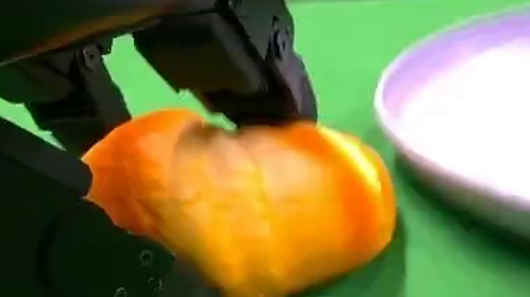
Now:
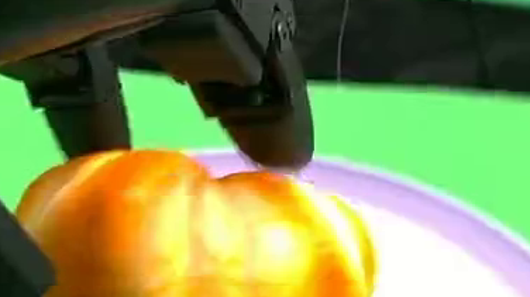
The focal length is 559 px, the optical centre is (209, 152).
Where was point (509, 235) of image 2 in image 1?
out of view
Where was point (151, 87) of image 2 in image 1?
[398, 1]
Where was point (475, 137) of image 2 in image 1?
out of view
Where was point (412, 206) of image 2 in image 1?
out of view
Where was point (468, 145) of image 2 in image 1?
out of view
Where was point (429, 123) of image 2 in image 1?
out of view
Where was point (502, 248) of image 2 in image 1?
out of view
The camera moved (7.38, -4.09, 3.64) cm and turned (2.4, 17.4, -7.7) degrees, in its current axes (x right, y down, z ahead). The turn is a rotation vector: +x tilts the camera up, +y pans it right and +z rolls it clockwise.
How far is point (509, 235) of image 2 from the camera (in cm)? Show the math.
Same point in image 1: out of view, so can't triangulate
Estimated depth ≈ 21.5 cm
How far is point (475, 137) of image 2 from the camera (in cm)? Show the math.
Same point in image 1: out of view, so can't triangulate
Estimated depth ≈ 39.1 cm
